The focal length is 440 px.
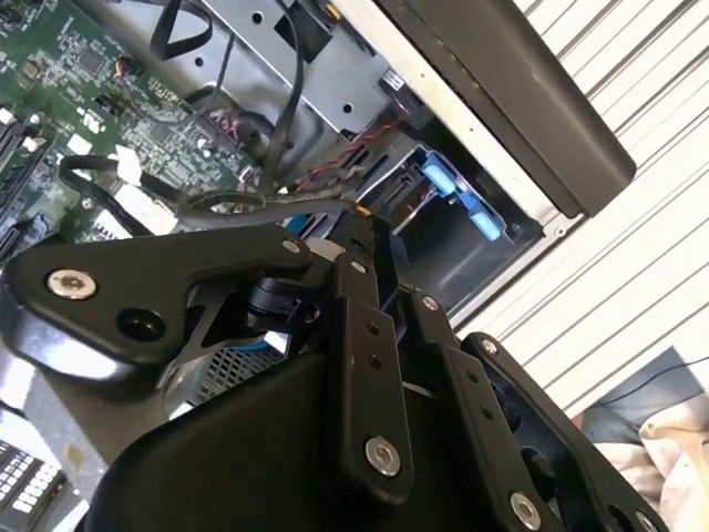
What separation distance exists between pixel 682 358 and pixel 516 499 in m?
0.628

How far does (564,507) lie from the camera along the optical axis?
87mm

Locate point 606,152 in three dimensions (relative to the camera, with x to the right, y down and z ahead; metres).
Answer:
(0.103, -0.046, 0.177)

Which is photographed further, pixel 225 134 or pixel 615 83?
pixel 615 83

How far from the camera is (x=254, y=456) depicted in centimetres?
6.3

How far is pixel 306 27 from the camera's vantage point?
213 millimetres

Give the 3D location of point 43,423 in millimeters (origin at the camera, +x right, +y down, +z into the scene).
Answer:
(-45, 23, 63)

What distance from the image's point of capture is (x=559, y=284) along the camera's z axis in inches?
15.56

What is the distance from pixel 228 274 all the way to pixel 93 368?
3.4cm

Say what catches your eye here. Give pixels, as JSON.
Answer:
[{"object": "black cable", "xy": [277, 201]}]

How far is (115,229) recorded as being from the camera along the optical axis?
32.1cm

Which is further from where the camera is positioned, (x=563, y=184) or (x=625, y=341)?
(x=625, y=341)

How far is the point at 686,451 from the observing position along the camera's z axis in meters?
0.627

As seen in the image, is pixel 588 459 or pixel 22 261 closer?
pixel 22 261

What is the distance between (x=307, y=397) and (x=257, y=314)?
0.034 m

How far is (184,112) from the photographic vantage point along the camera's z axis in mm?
300

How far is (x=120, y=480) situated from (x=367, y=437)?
1.31 inches

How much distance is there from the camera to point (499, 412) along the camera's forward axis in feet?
0.285
